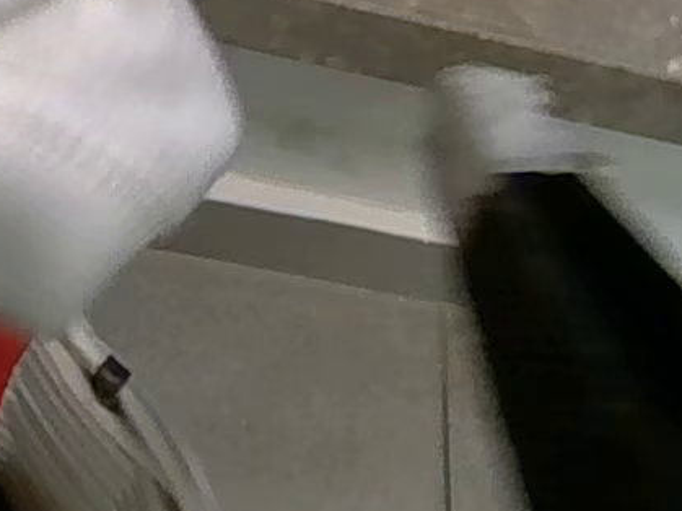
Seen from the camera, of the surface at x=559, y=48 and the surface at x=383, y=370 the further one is the surface at x=383, y=370.
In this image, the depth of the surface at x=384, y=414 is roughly 23.5 inches.
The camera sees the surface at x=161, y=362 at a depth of 21.7 inches.
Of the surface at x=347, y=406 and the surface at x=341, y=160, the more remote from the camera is the surface at x=347, y=406.
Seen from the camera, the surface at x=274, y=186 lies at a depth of 20.7 inches.
